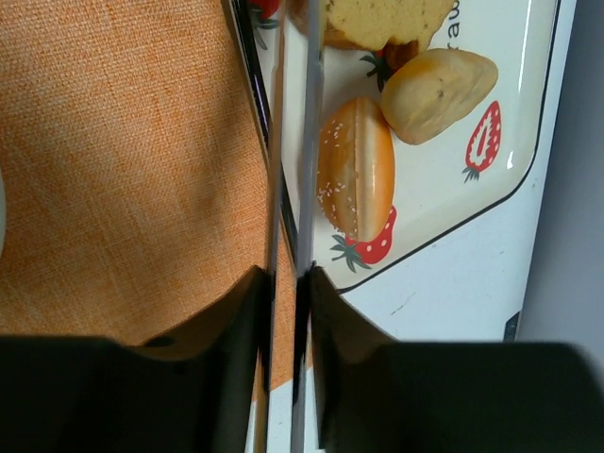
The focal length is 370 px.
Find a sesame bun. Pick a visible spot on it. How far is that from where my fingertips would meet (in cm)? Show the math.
Where the fingertips would meet: at (286, 273), depth: about 14.9 cm
Sesame bun: at (357, 168), depth: about 20.2 cm
Forward = object depth - fingertip depth = 20.2 - 14.9 = 5.3 cm
Right of the fingertips: about 3.6 cm
Down from the fingertips: about -5.1 cm
Straight-line distance = sqrt(forward^2 + right^2 + down^2) = sqrt(5.3^2 + 3.6^2 + (-5.1)^2) = 8.2 cm
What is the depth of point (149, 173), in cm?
17.9
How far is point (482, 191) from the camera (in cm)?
34.5
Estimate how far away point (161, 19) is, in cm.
15.5
